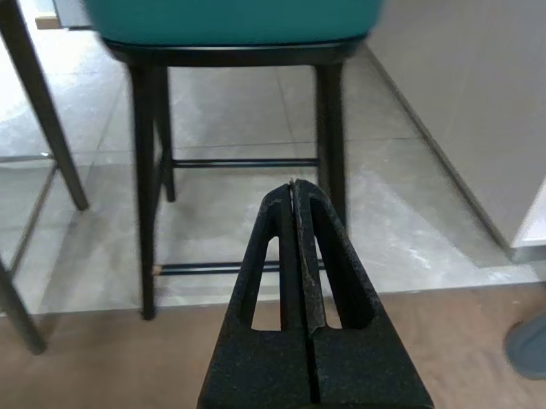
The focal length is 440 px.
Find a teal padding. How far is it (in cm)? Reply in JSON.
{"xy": [159, 3], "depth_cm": 48.8}
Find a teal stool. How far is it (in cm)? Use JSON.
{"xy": [192, 15], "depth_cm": 49.8}
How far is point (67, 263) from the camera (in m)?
1.006
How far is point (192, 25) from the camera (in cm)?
50.8
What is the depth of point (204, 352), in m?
0.836
